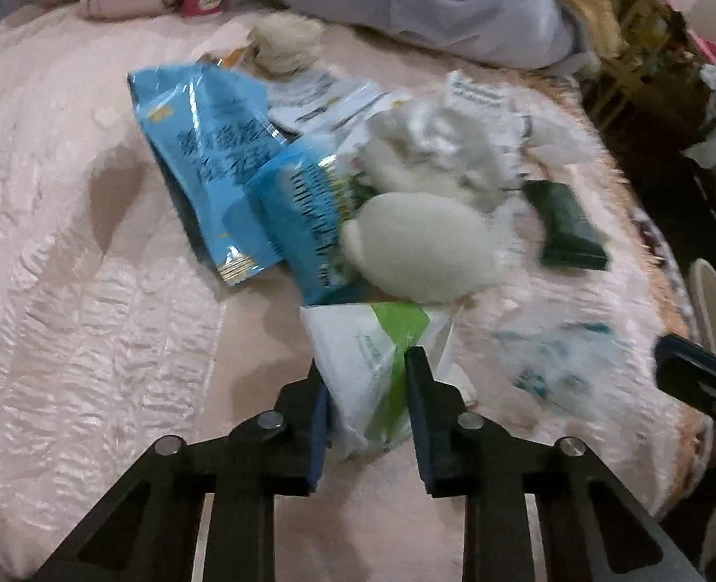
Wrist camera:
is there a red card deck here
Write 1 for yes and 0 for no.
0
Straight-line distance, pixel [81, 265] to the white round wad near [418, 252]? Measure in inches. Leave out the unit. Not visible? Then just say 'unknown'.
6.3
